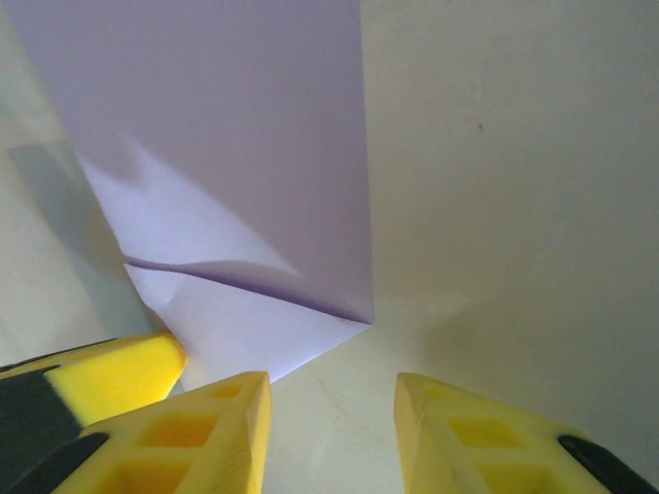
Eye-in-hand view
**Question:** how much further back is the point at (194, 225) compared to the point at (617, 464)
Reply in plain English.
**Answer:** 7.3 centimeters, approximately.

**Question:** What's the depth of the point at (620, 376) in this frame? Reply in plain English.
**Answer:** Close to 6.9 centimeters.

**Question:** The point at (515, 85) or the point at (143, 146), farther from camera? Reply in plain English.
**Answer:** I'd go with the point at (143, 146).

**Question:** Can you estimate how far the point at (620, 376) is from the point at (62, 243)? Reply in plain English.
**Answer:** The distance is about 25.5 centimeters.

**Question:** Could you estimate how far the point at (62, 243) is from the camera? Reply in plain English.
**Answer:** Depth: 22.6 centimeters.

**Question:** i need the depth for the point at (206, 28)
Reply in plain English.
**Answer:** Roughly 9.3 centimeters from the viewpoint.

